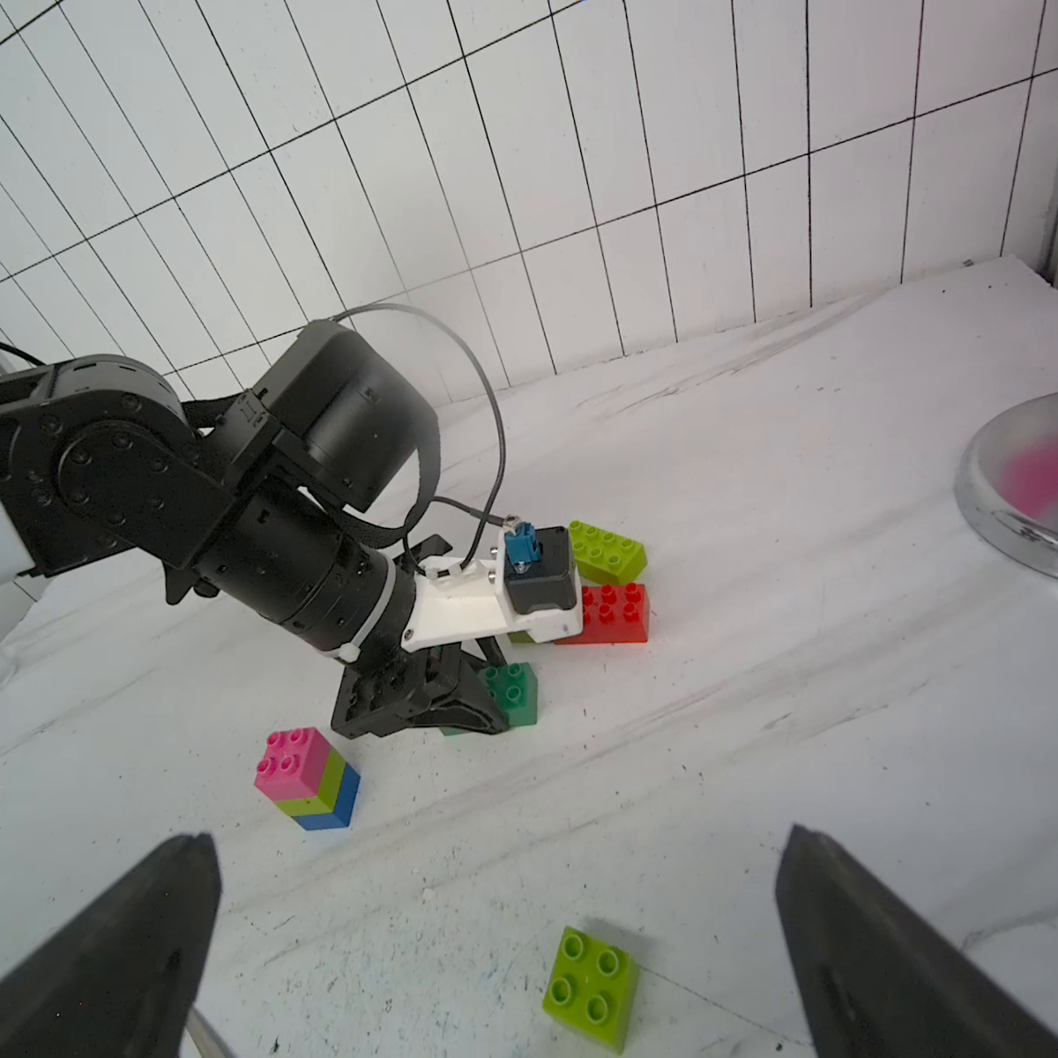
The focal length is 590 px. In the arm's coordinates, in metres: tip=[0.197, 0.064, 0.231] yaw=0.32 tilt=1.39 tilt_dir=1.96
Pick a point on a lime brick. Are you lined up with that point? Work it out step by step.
Lime brick: at (591, 989)
Spot straight below the gripper: below the picture
Error right in the picture ≈ -0.031 m
Error up in the picture ≈ 0.044 m
Picture right, in the arm's axes = (cos(yaw), sin(yaw)) = (cos(0.32), sin(0.32)) = (0.949, 0.315)
Picture up, in the arm's axes = (-sin(yaw), cos(yaw)) = (-0.315, 0.949)
Move = error right × picture right + error up × picture up = -0.031 × (0.949, 0.315) + 0.044 × (-0.315, 0.949) = (-0.043, 0.032) m
New position = tip + move = (0.197, 0.064) + (-0.043, 0.032) = (0.154, 0.096) m
Distance to move = √((-0.043)² + 0.032²) = 0.054 m
Lined up (within 0.02 m)? 0.054 ≥ 0.02, so no
